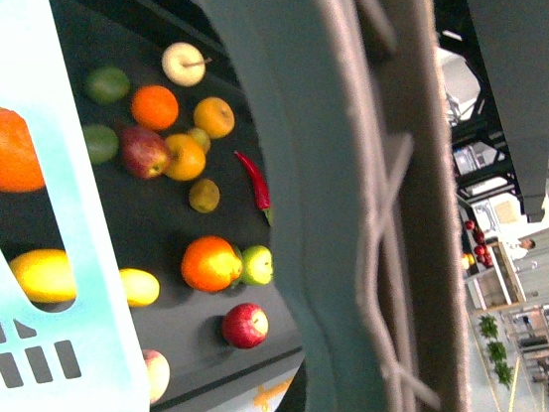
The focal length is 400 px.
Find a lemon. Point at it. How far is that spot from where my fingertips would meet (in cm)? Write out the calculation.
Where the fingertips would meet: pixel (351, 320), depth ≈ 10.2 cm
Lemon: pixel (139, 287), depth ≈ 51.0 cm
Ahead = object depth − fingertip depth = 51.0 − 10.2 = 40.8 cm
Right of the fingertips ≈ -23.8 cm
Down from the fingertips ≈ 4.4 cm
Distance = √(ahead² + right² + down²) = √(40.8² + (-23.8)² + 4.4²) = 47.4 cm
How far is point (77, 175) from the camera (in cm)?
19.0
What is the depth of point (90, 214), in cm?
19.9
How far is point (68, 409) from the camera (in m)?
0.22
